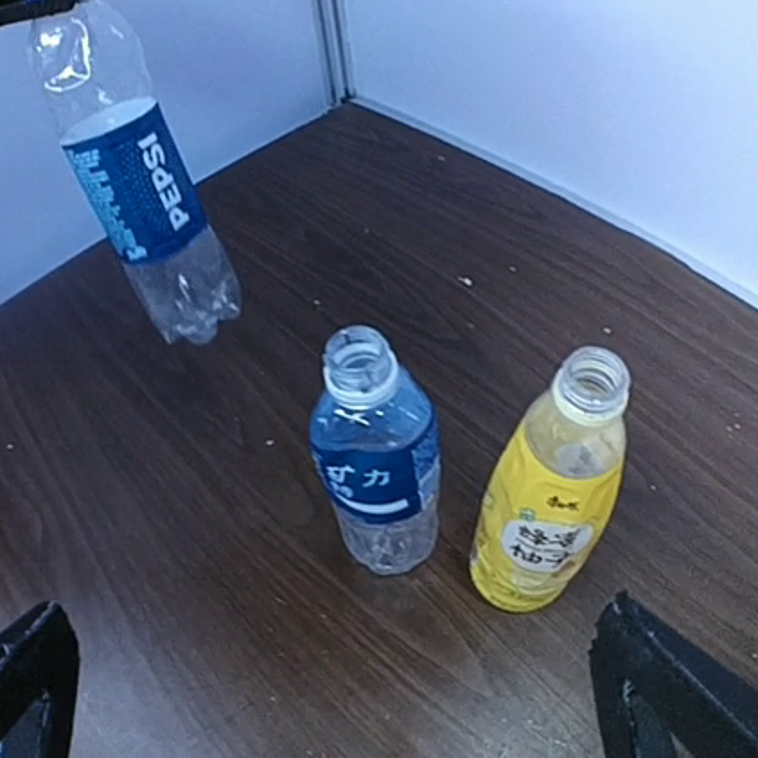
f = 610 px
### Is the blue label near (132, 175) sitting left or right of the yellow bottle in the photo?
left

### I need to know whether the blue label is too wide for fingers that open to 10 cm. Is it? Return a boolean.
false

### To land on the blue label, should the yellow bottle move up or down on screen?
up

